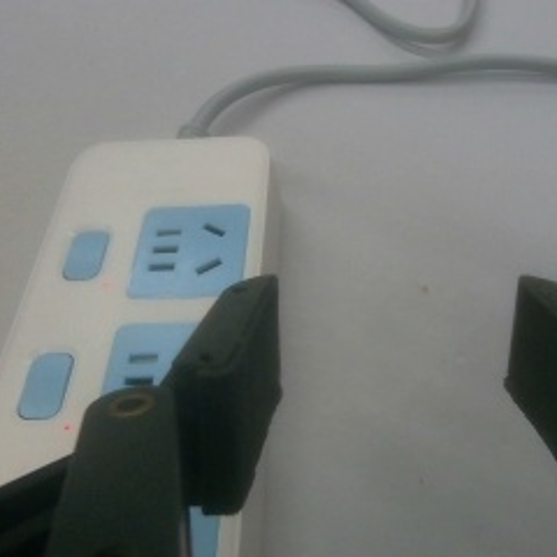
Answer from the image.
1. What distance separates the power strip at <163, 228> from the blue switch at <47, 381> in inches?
2.2 inches
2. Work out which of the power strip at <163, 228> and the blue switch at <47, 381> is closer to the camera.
the blue switch
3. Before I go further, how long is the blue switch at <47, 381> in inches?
0.7 inches
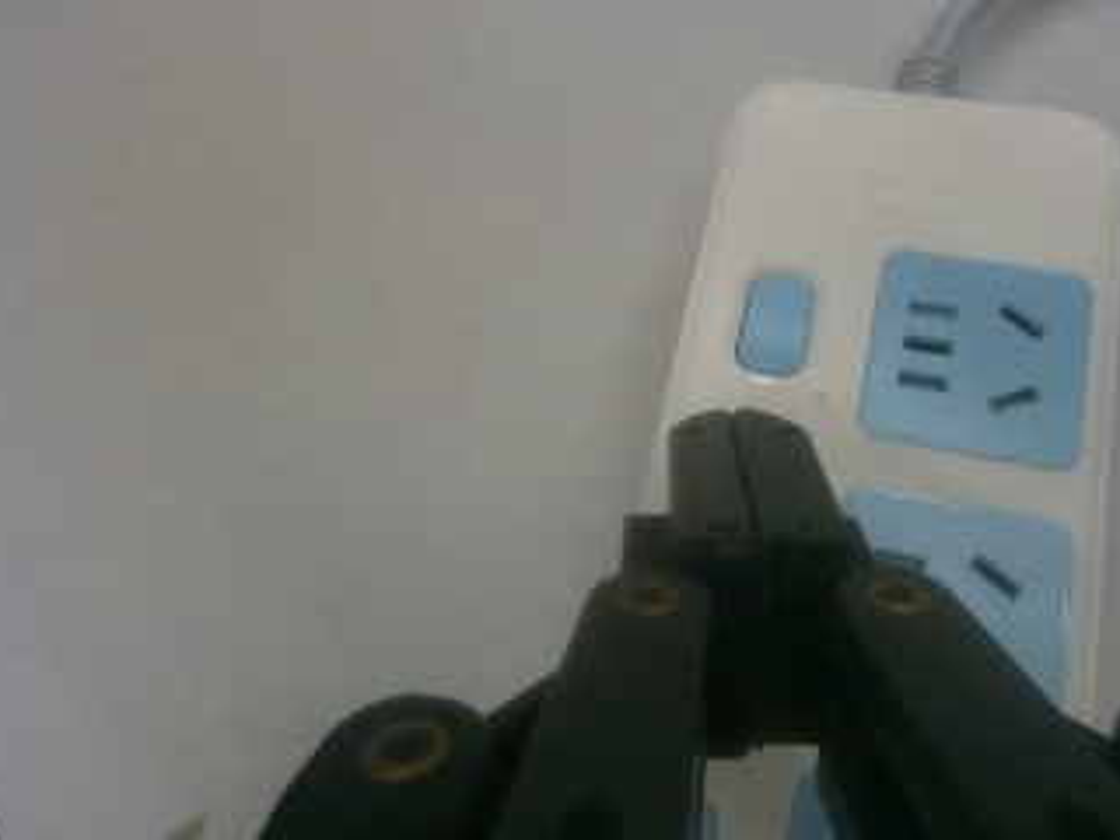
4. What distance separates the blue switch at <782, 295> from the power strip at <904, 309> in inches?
0.8 inches
